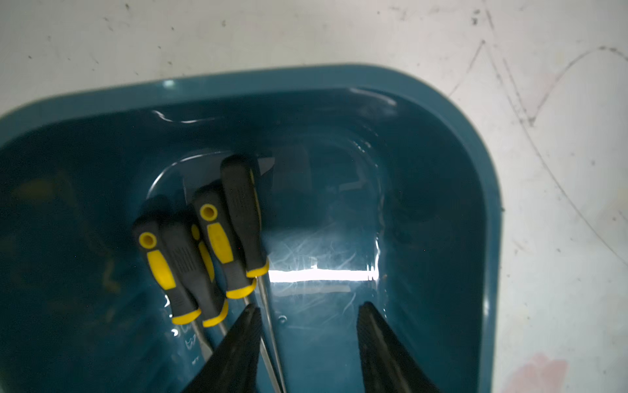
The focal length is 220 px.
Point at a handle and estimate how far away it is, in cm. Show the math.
Location: (208, 202)
Edges: (203, 187), (244, 297)
Apparent span = sqrt((244 - 203)**2 + (297 - 187)**2) = 117 px
Physical span ~ 6.2 cm
Distance = focal length * physical span / apparent span = 220 * 6.2 / 117 = 11.7 cm
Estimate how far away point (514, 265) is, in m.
0.15
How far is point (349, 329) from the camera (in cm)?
14.8
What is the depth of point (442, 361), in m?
0.10
